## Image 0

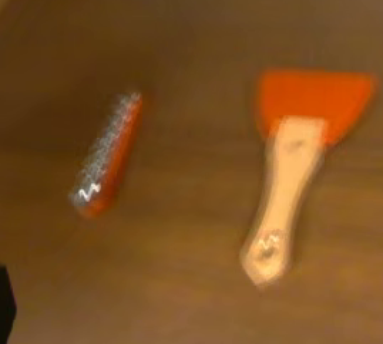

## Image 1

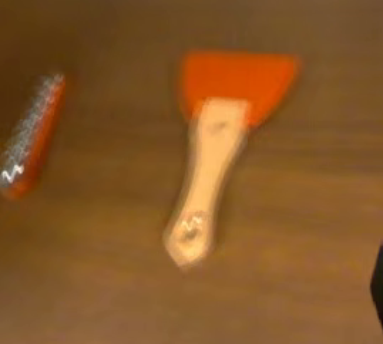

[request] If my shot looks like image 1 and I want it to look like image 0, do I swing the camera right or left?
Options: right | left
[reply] left
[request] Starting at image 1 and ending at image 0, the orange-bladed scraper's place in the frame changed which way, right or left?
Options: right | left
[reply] right
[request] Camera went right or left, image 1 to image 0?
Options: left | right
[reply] left
